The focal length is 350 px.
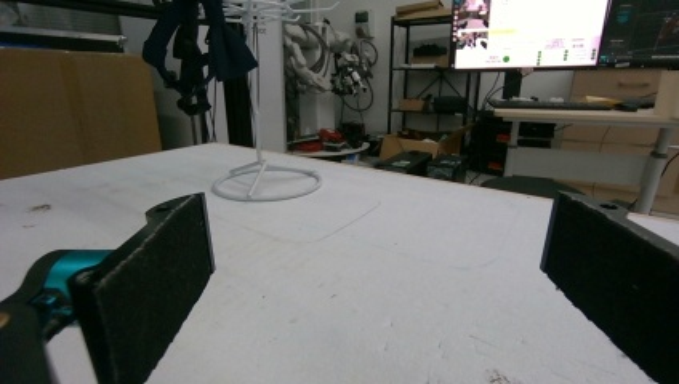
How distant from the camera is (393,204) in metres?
0.379

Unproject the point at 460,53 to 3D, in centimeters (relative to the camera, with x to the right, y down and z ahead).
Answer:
(55.8, -63.7, 160.3)

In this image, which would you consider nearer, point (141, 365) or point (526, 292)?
point (141, 365)

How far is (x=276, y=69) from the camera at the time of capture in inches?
90.96

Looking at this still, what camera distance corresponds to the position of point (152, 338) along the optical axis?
69 mm

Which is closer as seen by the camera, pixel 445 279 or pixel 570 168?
pixel 445 279

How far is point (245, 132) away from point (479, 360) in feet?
4.195

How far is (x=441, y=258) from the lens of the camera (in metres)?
0.267

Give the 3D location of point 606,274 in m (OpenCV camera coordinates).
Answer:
(0.055, 0.017, 0.071)

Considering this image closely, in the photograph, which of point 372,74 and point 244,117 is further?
point 372,74

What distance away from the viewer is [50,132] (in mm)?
1456

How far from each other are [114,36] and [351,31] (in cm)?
201.7

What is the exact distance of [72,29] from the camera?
5.994 feet

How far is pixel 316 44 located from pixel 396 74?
2.852 ft

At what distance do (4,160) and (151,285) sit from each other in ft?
5.962

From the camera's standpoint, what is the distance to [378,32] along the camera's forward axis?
322.5 centimetres

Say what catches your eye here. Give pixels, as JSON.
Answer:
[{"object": "rack", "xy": [257, 88]}]

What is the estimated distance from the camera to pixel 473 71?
1619 millimetres
